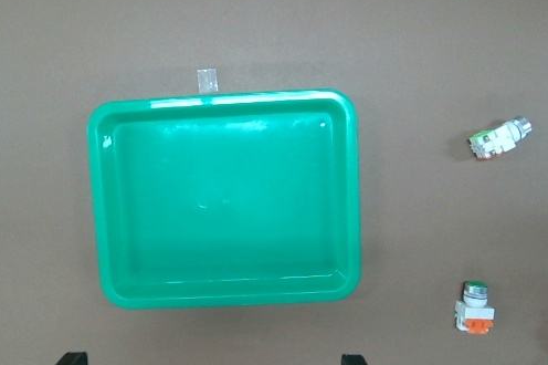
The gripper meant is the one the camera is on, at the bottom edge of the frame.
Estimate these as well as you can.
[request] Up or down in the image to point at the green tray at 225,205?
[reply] up
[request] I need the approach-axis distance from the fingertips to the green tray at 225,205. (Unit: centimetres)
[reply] ~40.2 centimeters
